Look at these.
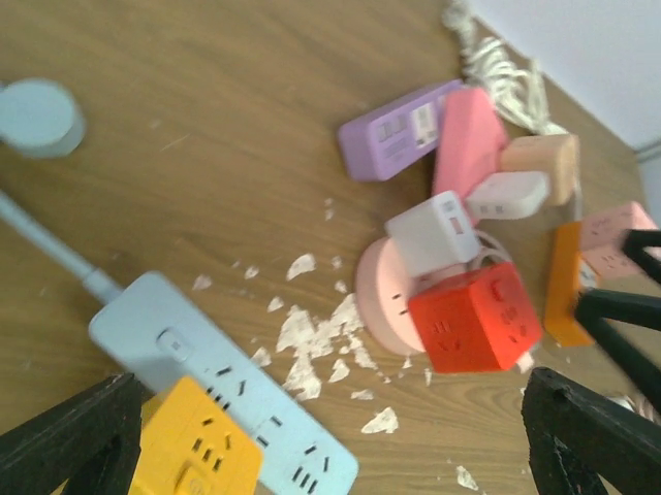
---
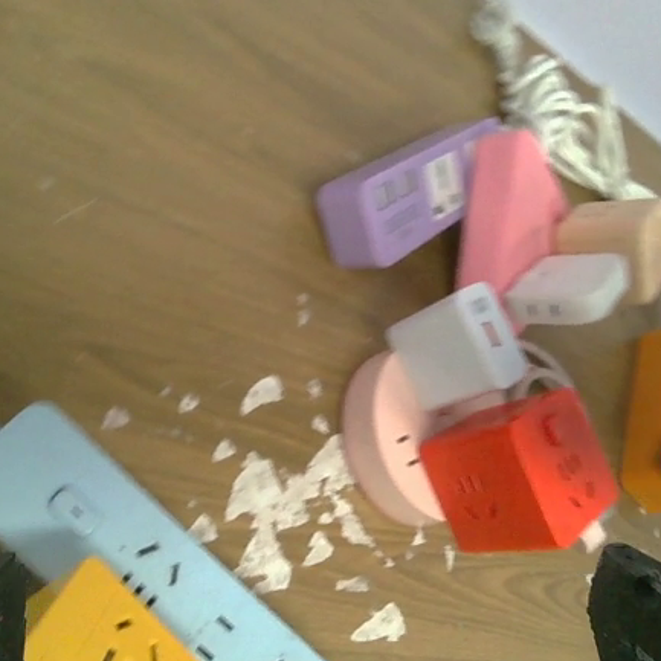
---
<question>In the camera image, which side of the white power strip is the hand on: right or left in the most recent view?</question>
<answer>right</answer>
